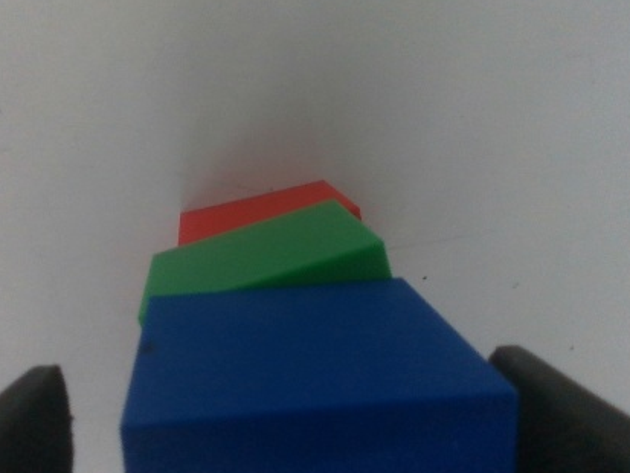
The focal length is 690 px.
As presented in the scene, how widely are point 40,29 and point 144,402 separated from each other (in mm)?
141

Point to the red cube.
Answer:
(255, 214)

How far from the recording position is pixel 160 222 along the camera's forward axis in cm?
21.5

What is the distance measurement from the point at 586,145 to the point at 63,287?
17.5 centimetres

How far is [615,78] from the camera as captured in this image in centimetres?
23.0

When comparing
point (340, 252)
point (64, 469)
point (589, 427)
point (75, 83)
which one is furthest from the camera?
point (75, 83)

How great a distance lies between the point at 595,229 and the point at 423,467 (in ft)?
0.53

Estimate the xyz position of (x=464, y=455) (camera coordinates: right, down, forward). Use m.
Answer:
(0.022, 0.033, 0.106)

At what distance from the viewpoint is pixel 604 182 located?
236mm

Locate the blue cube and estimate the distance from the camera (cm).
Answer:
(307,386), 10.6 cm

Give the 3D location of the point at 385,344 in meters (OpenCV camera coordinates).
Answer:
(0.012, 0.019, 0.124)

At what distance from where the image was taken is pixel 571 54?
8.88 inches

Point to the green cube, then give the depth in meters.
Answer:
[255, 264], 0.158 meters

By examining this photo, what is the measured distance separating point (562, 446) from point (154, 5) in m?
0.16

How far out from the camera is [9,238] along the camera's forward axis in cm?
20.8

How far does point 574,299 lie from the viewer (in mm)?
244

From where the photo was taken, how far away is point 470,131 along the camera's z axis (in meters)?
0.23

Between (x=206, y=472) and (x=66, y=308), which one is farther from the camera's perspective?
(x=66, y=308)

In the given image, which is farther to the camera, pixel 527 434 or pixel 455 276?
pixel 455 276

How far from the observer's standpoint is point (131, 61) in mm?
204
